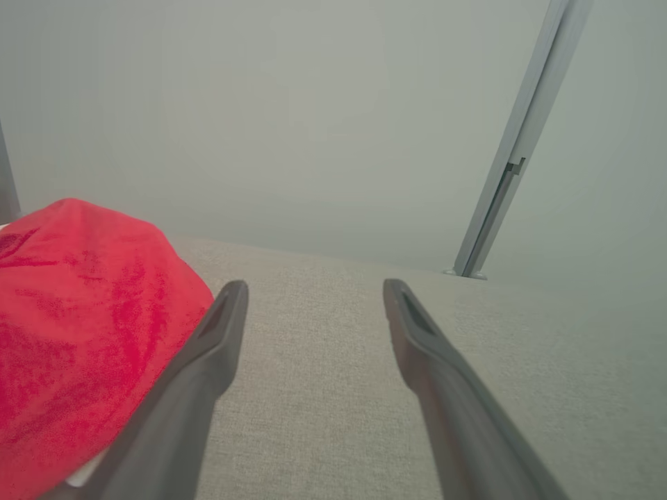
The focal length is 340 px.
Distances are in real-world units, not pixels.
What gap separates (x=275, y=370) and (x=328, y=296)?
0.375 ft

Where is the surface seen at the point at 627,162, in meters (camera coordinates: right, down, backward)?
(0.571, -0.169, -0.668)

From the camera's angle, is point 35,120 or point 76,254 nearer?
point 76,254

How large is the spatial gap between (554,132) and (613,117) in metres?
0.108

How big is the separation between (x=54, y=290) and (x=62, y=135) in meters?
0.558

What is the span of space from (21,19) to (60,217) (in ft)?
1.698

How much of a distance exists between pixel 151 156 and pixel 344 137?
1.180 ft

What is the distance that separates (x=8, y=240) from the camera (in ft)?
0.758

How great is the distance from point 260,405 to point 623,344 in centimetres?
38.0

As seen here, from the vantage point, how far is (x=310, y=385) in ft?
0.799

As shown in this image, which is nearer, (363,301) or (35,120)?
(363,301)

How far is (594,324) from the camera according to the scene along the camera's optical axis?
0.396m

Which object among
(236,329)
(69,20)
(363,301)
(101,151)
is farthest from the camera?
(101,151)

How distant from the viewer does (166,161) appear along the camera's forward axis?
0.628 m

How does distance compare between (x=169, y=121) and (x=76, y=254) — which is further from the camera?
(x=169, y=121)

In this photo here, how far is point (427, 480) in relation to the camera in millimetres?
200

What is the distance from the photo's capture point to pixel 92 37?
0.525 m

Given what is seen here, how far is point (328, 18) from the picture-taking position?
0.542m

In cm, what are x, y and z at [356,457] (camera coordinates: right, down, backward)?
(1.4, 12.2, -20.4)

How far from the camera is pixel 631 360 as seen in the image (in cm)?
33.8

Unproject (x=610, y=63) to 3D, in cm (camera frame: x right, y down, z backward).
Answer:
(48.4, -32.6, -59.1)

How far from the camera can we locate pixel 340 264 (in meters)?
0.430

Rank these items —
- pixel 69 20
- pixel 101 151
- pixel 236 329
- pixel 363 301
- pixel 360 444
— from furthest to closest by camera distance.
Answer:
pixel 101 151, pixel 69 20, pixel 363 301, pixel 360 444, pixel 236 329
